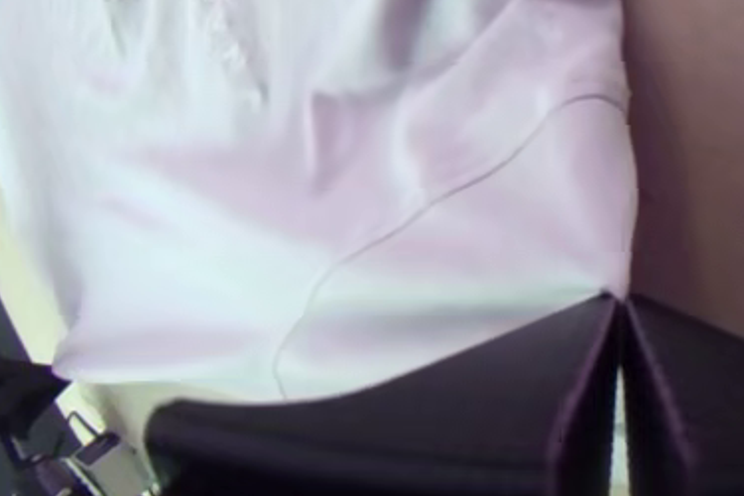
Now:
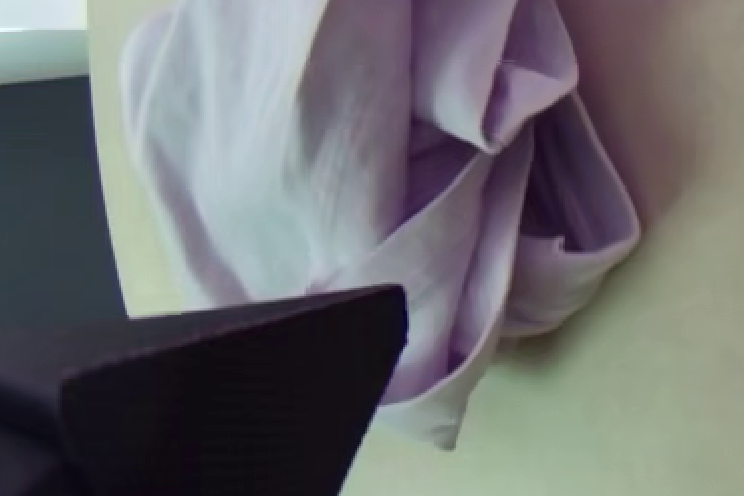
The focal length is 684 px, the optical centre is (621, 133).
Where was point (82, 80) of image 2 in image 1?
out of view
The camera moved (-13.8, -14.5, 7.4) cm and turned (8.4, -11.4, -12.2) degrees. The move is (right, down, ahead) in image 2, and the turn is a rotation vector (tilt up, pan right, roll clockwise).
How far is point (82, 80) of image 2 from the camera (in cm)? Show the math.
Same point in image 1: out of view, so can't triangulate
Depth by eye: about 130.2 cm
